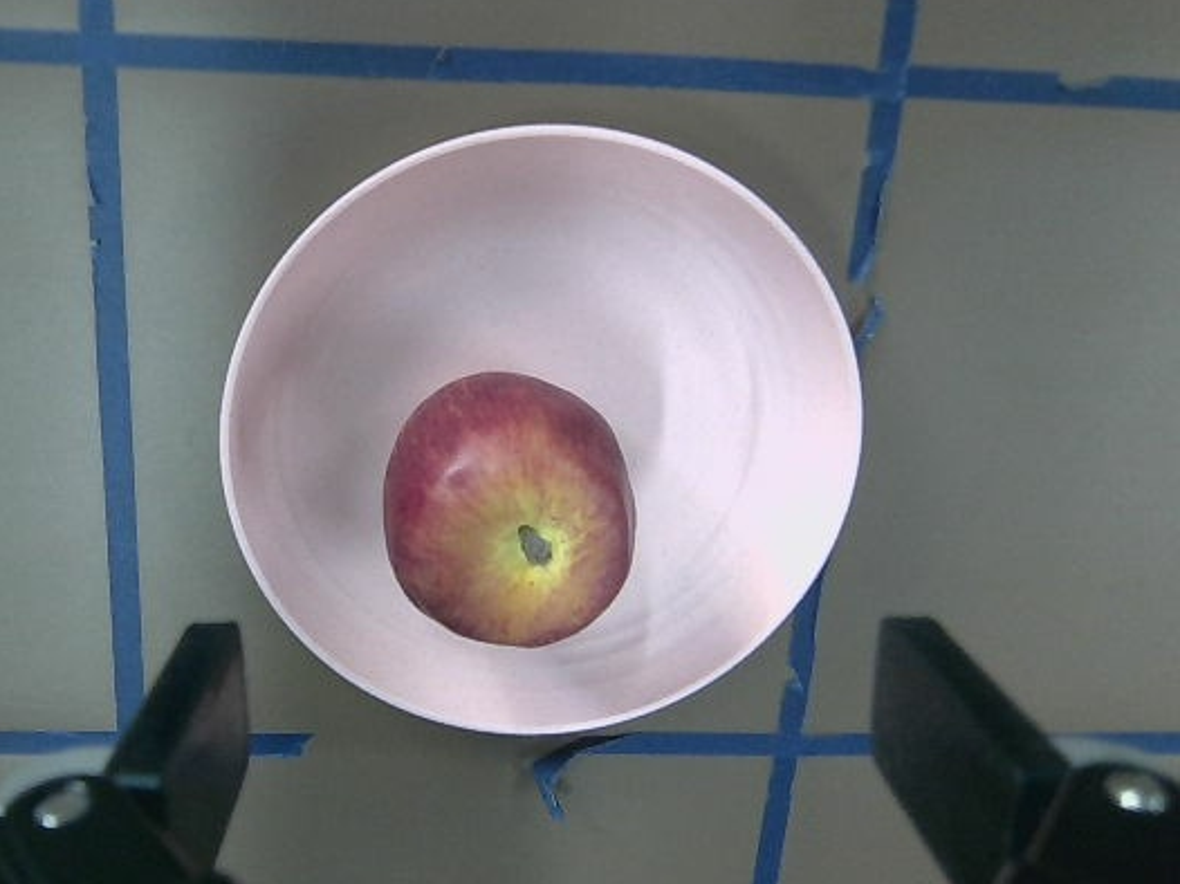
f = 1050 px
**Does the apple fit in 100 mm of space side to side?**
Yep.

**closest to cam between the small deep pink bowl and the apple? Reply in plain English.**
It's the apple.

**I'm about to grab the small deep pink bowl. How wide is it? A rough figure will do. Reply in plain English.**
Around 194 mm, I'd say.

